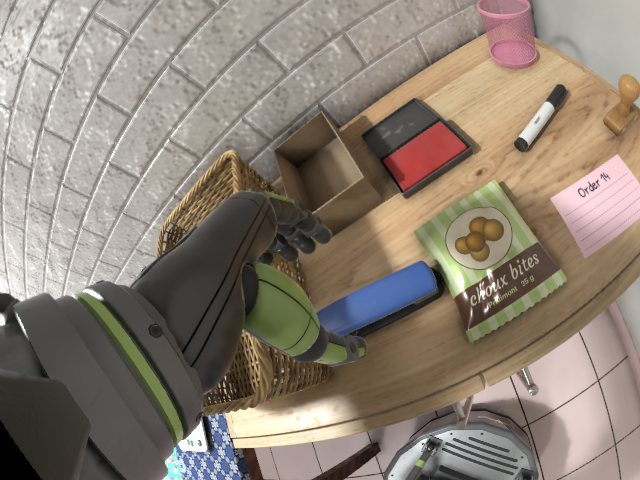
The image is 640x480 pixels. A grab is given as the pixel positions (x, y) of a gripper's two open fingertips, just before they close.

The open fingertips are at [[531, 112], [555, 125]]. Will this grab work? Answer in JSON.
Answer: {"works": true}

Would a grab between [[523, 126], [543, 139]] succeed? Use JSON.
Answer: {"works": true}

